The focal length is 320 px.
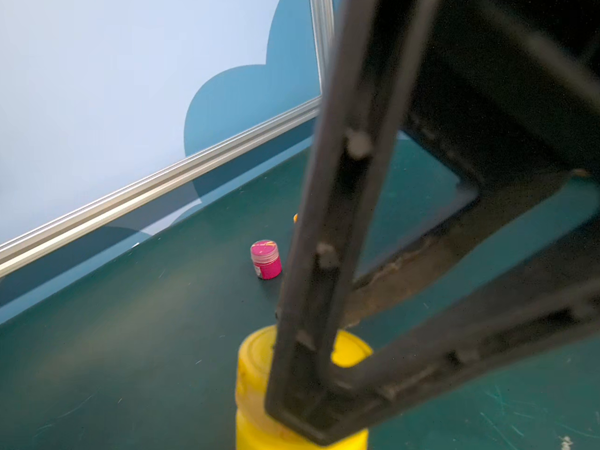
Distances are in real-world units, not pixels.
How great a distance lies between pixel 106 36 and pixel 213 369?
462mm

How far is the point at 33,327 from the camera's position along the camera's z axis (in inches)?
14.66

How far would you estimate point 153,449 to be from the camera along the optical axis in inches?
8.75

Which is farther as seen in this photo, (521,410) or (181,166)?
(181,166)

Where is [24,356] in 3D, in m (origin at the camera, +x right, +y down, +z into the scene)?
(-0.313, 0.139, 0.334)

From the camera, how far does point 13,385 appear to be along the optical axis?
0.300 metres

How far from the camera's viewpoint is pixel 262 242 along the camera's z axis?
375 mm

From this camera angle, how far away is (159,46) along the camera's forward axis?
20.79 inches

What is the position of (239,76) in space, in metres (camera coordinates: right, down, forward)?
(-0.116, -0.256, 0.636)

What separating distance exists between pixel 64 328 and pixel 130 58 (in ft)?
1.226

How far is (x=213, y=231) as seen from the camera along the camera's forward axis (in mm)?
492

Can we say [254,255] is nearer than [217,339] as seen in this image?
No

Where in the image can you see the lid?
(255, 359)

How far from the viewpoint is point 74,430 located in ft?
0.807

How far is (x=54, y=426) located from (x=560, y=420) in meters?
0.398

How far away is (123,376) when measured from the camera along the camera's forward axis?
0.287 meters

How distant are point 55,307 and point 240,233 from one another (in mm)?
262

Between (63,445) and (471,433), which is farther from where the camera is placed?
(63,445)
